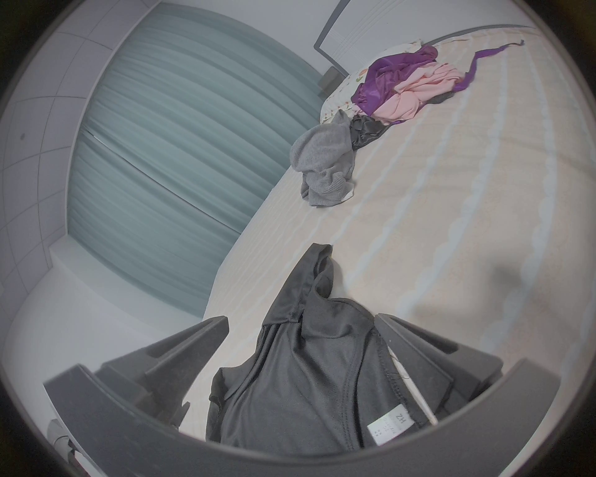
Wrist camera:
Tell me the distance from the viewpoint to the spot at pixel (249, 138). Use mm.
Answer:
1224
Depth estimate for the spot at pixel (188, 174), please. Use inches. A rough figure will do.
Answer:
49
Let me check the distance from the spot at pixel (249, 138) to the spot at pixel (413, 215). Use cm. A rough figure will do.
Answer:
146
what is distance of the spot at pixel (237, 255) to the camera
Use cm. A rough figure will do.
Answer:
92
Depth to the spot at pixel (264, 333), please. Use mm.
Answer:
244
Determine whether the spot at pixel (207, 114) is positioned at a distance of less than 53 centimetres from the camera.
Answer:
No.
